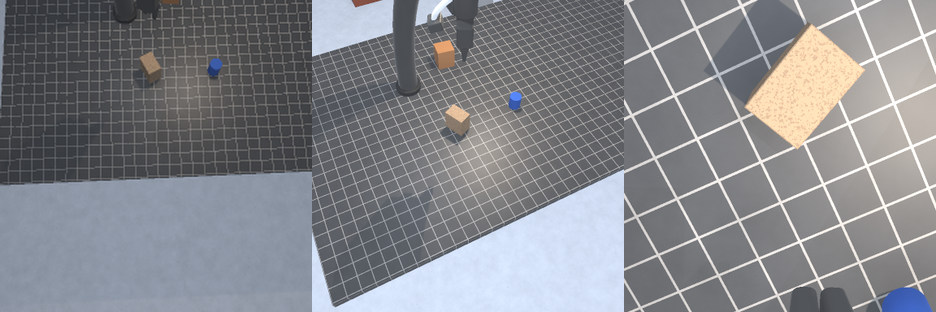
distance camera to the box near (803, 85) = 33.7 cm.
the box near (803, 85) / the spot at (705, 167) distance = 13.1 cm.
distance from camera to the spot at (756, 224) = 44.2 cm.
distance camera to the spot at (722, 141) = 42.4 cm.
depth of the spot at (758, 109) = 34.2 cm.
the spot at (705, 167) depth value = 43.0 cm.
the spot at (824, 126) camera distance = 41.9 cm.
